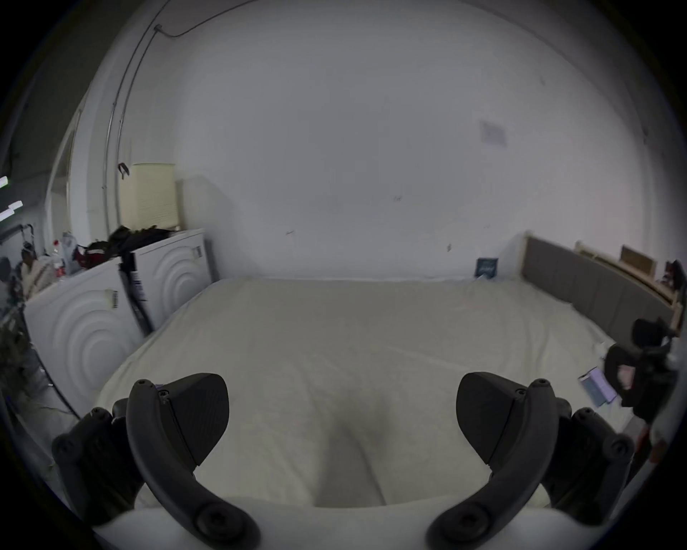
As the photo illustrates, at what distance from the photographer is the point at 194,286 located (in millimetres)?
1050

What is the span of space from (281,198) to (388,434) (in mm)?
1232

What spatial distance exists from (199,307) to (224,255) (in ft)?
2.021

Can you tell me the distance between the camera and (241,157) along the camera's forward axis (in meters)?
1.062

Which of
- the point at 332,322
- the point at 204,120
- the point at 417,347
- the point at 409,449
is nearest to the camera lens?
the point at 409,449

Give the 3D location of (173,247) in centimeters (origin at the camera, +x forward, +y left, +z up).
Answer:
(86.5, 94.3, 15.6)

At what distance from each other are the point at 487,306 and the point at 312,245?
3.308ft

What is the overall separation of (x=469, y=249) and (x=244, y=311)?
4.312 feet

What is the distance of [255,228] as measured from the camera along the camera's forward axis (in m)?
1.222

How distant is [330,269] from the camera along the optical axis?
4.153ft

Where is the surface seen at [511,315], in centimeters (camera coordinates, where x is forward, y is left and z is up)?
(67.6, -72.8, -17.1)

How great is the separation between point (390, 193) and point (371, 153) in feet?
0.842

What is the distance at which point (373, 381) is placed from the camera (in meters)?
0.471

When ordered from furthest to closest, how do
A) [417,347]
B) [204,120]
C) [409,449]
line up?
1. [204,120]
2. [417,347]
3. [409,449]

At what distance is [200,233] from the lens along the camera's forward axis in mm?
1096

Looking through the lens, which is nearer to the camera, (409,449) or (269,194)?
(409,449)

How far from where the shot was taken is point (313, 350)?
1.918ft

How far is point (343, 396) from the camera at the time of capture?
43.1cm

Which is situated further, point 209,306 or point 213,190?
point 213,190

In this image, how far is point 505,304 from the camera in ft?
2.520

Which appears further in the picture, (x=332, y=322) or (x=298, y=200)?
(x=298, y=200)

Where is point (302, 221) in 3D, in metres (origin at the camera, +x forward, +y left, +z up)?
(1.181, 0.249, 0.327)
